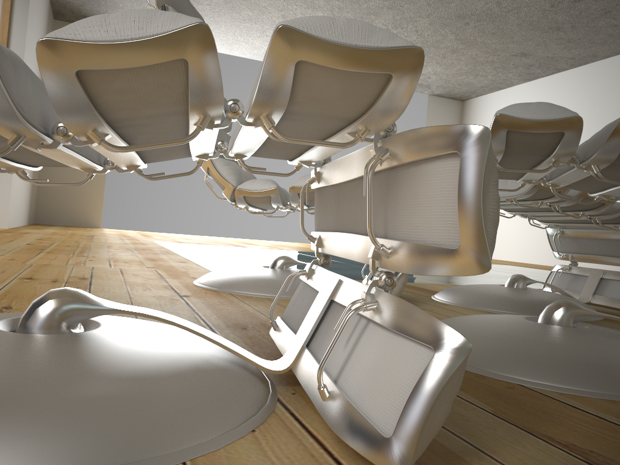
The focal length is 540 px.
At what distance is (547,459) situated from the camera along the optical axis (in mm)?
531

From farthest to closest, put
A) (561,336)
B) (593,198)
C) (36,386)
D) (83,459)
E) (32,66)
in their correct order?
(32,66) → (593,198) → (561,336) → (36,386) → (83,459)

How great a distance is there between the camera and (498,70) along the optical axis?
6.90 metres

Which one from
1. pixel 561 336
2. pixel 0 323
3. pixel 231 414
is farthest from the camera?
pixel 561 336

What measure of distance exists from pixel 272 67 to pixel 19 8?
4.94 metres

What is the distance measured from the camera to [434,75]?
7.33 m

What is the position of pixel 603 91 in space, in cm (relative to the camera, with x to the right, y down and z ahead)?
(338, -163, 617)

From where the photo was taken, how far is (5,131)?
45cm

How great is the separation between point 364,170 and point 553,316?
0.64m

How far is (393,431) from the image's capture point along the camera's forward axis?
440 mm

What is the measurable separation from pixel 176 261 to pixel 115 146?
84.9 inches

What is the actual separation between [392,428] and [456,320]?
67 cm

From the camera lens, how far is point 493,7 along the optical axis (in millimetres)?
5057

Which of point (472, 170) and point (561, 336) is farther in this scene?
point (561, 336)

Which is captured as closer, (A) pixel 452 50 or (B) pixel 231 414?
(B) pixel 231 414

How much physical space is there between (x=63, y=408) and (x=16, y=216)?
5054 millimetres

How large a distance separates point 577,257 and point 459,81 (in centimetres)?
600

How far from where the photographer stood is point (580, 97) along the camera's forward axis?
6476 mm

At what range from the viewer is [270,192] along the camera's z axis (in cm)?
153

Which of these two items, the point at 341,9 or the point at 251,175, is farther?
the point at 341,9

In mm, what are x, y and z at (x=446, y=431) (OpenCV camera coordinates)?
(146, 212, 585)

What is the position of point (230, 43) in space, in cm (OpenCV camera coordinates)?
(-100, -238, 673)

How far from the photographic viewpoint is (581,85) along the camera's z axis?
21.2ft
